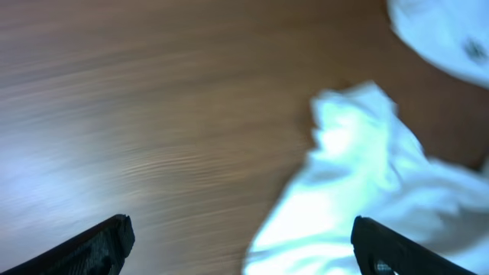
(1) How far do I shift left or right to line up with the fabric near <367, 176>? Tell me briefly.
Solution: 130 mm to the right.
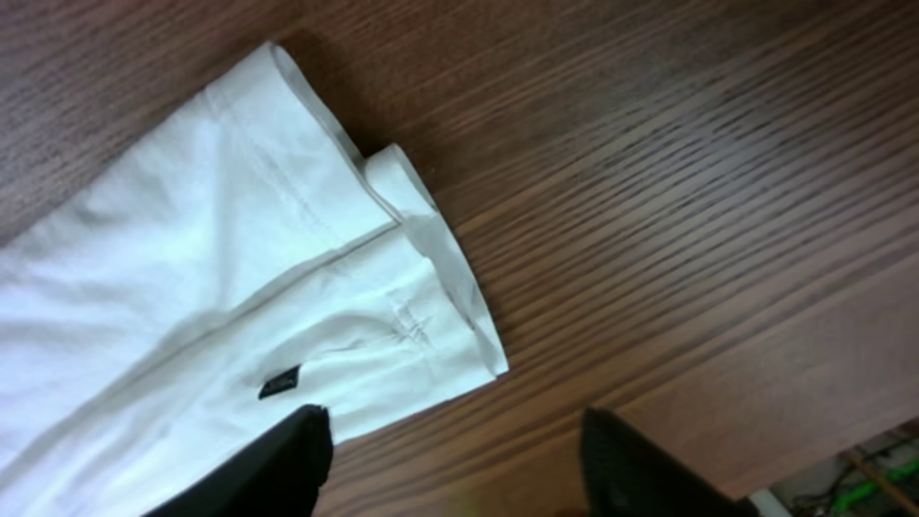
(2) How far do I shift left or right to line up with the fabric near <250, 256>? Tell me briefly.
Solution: 80 mm to the left.
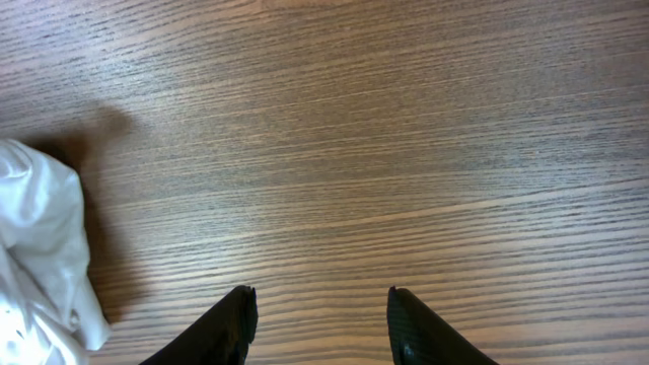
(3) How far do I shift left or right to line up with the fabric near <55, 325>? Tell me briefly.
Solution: 182 mm to the left.
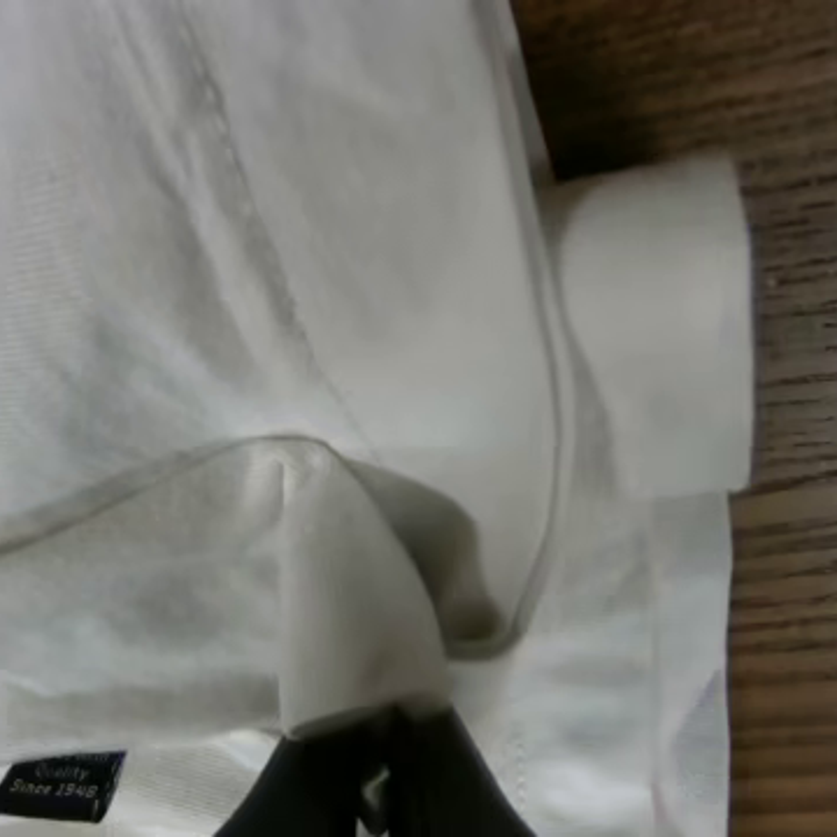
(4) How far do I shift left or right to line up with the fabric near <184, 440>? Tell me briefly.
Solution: 22 mm to the left.
